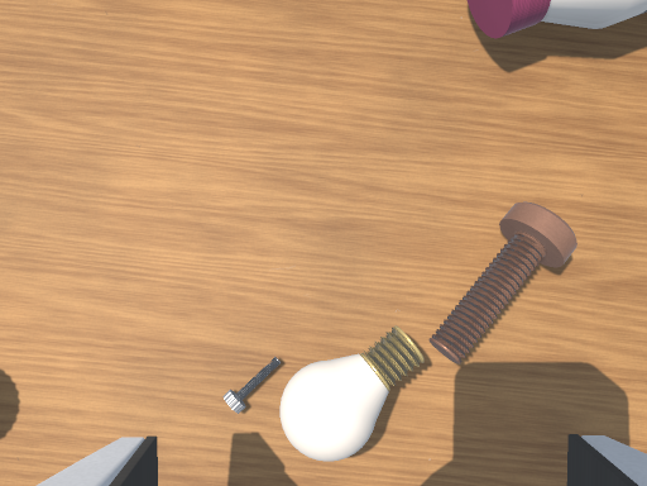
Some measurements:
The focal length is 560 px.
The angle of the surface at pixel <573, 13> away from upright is 1 deg.
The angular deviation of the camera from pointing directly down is 10 deg.
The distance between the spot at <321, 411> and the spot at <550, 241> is 82 millimetres.
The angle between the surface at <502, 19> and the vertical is 0 deg.
